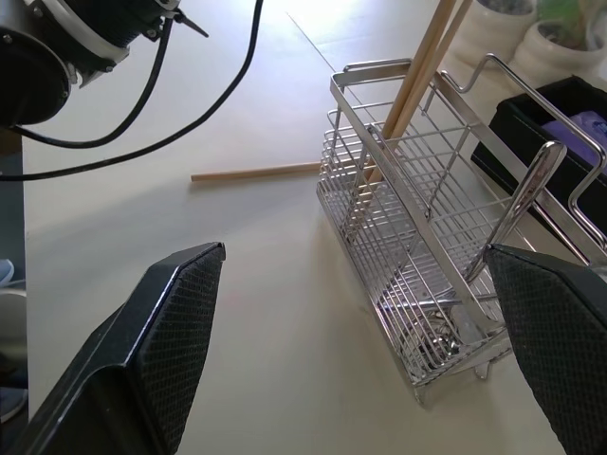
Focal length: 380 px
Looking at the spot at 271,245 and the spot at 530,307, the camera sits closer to the spot at 530,307.
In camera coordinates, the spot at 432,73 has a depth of 281 millimeters.
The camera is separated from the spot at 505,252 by 95 millimeters.
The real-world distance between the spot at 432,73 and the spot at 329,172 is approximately 119 millimeters.
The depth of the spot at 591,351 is 64 millimeters.
